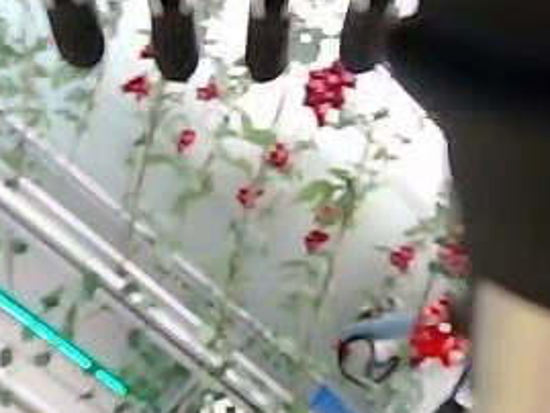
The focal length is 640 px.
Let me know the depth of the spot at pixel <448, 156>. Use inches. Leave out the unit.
3.3
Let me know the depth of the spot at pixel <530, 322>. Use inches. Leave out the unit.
3.5
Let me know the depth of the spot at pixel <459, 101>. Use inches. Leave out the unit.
2.8
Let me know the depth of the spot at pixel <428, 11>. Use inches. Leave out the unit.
2.8
